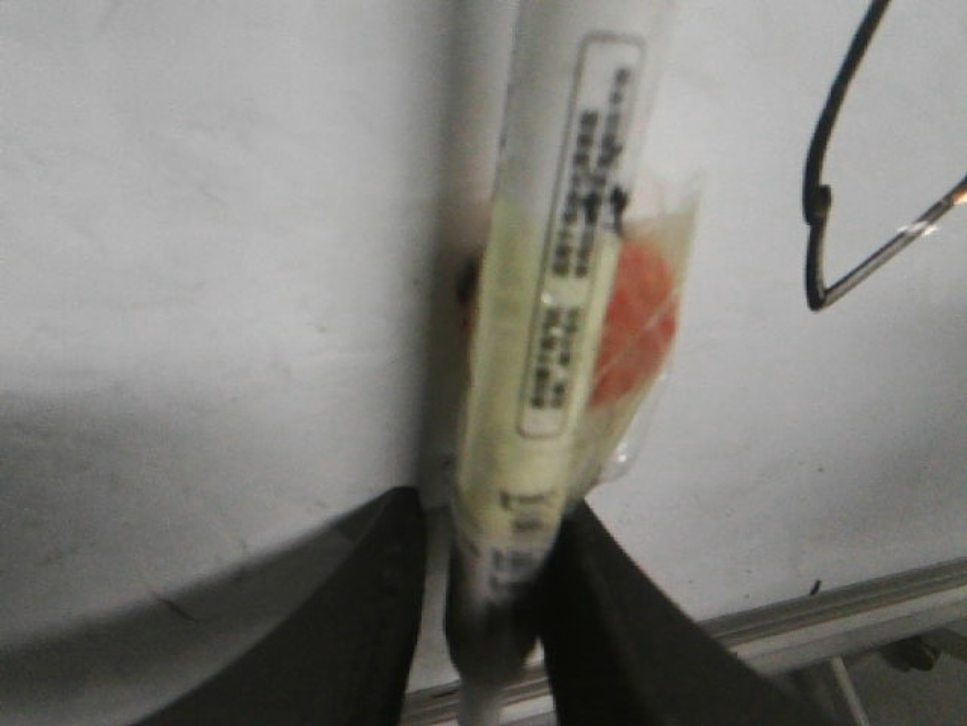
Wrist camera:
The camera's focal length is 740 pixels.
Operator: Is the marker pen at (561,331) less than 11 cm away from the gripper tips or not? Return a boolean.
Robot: true
